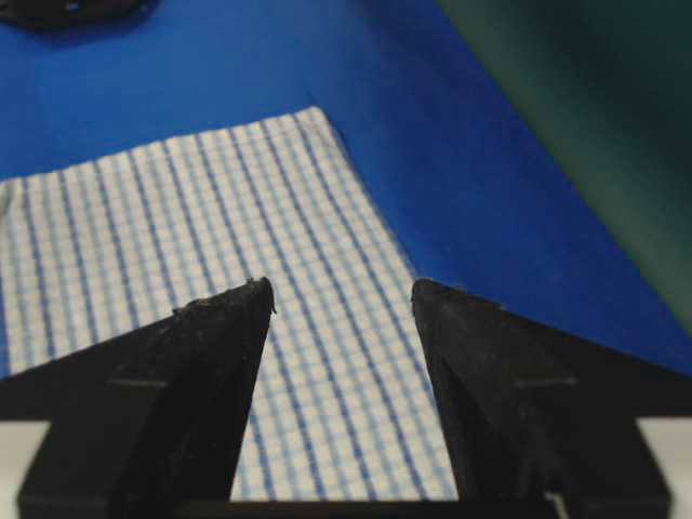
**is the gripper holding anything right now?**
no, nothing

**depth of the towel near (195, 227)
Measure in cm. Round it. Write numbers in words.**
fifty-two centimetres

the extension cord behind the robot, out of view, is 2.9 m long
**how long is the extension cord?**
the extension cord is 2.9 m long.

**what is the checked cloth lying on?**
a blue surface

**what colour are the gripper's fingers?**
black

